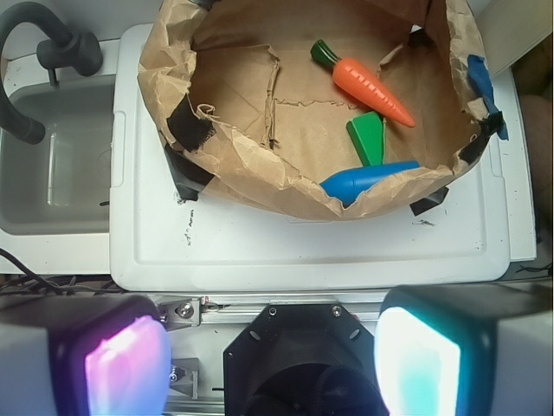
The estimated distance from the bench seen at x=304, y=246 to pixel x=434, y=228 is 13.5 cm.
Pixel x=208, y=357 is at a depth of 27.8 cm.
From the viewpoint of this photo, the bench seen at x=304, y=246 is 28.2 cm away.
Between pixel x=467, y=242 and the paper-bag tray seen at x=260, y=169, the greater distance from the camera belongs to pixel x=467, y=242.
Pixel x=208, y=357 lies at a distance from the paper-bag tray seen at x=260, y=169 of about 20.7 cm.
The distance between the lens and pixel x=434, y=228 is 28.2 cm.
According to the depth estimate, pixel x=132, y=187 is 28.9 cm from the camera.
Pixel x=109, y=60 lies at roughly 31.2 cm from the camera.
